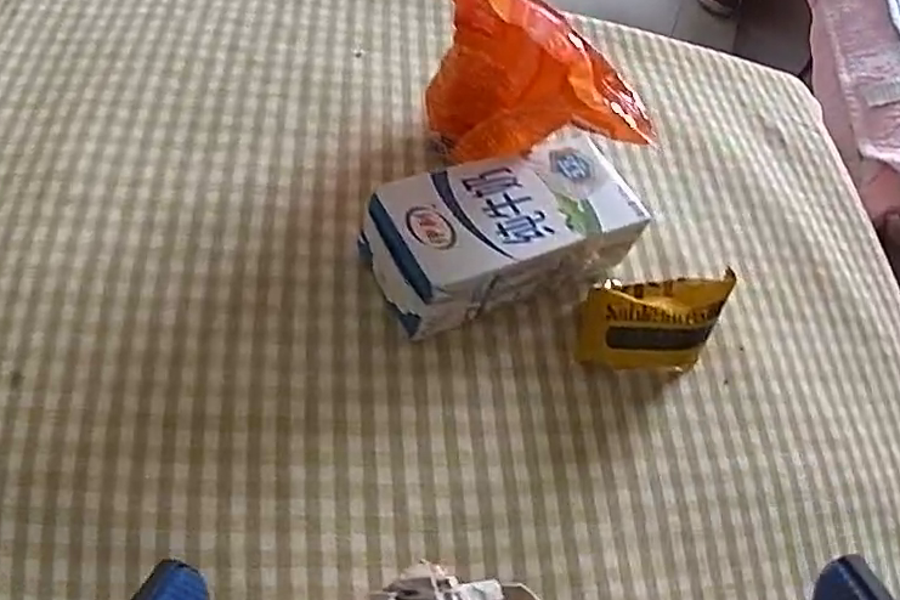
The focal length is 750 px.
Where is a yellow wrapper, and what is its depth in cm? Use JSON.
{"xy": [629, 323], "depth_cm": 29.7}
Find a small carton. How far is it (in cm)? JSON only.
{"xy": [460, 241], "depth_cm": 27.2}
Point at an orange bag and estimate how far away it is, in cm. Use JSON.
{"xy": [515, 77], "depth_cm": 29.1}
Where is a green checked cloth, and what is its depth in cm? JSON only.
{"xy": [124, 345], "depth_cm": 24.8}
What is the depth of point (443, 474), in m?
0.27
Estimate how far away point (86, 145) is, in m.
0.28
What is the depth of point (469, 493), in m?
0.27
